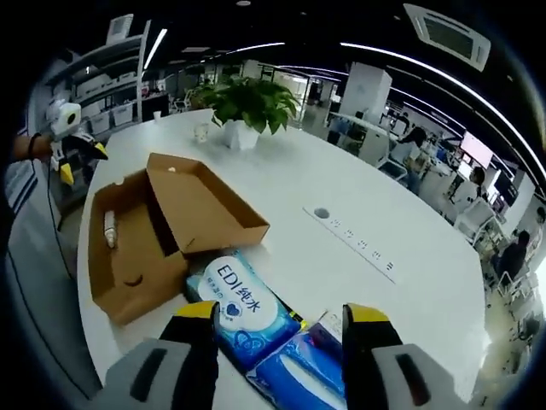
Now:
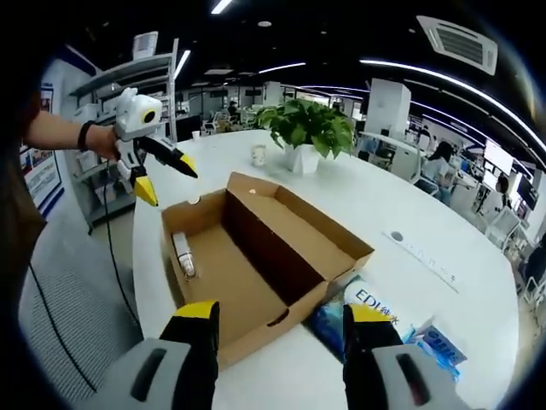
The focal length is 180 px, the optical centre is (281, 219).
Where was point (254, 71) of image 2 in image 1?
[232, 49]
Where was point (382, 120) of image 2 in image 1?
[361, 103]
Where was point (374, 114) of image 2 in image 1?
[353, 97]
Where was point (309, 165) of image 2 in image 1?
[246, 141]
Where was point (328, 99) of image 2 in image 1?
[306, 80]
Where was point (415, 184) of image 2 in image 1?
[382, 166]
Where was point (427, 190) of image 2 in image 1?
[395, 173]
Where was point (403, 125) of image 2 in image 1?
[381, 109]
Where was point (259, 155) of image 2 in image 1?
[201, 133]
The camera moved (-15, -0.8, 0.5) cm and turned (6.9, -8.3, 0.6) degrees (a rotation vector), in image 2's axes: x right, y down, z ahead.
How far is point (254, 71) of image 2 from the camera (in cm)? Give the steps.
In image 1: (232, 49)
Lens distortion: too large to triangulate
Depth by eye ~ 461.2 cm
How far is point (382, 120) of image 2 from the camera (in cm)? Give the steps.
In image 1: (361, 103)
Lens distortion: too large to triangulate
Depth by eye ~ 393.1 cm
